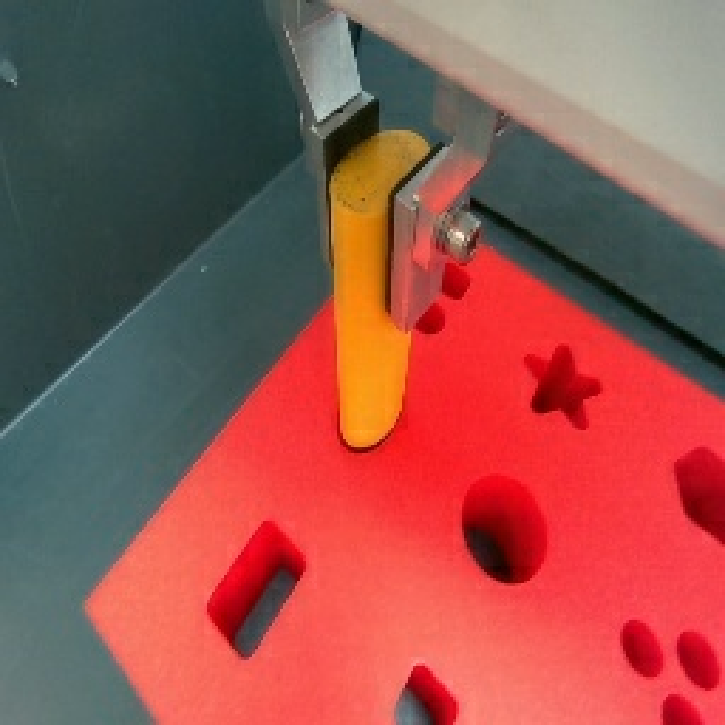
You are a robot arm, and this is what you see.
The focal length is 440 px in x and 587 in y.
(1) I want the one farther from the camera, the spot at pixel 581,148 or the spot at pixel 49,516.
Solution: The spot at pixel 49,516.
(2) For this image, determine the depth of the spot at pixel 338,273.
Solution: About 137mm.
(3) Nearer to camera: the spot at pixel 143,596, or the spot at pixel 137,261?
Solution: The spot at pixel 143,596.
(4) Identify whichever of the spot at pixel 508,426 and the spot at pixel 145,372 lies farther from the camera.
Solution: The spot at pixel 145,372.
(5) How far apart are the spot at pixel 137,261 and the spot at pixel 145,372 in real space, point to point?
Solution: About 58mm.
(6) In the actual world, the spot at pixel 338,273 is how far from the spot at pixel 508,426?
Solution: About 110mm.
